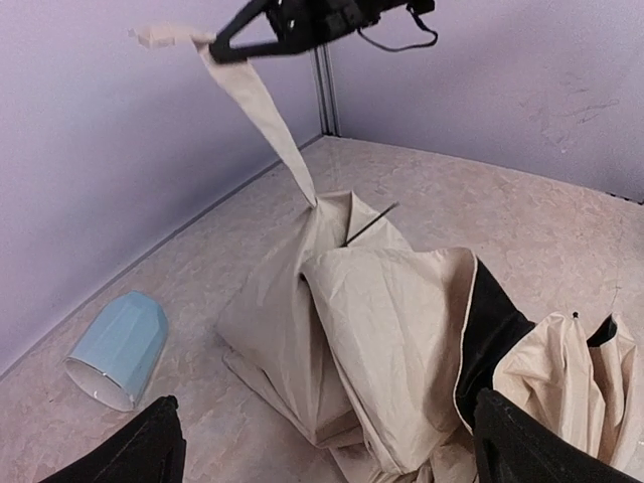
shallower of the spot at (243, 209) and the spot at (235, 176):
the spot at (243, 209)
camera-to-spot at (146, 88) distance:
45.5 centimeters
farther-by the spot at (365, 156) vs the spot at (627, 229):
27.7 centimeters
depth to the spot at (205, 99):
54.9 centimeters
